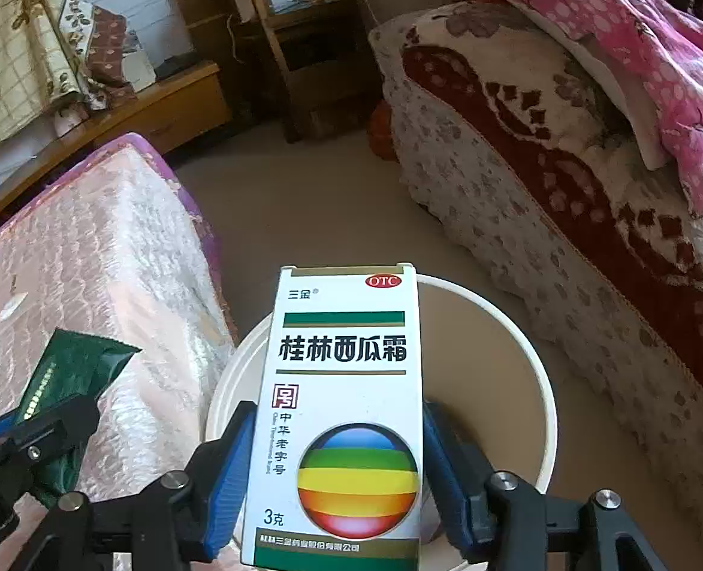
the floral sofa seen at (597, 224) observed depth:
0.338 m
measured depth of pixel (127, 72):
1.081 m
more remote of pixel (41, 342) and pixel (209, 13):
Pixel (209, 13)
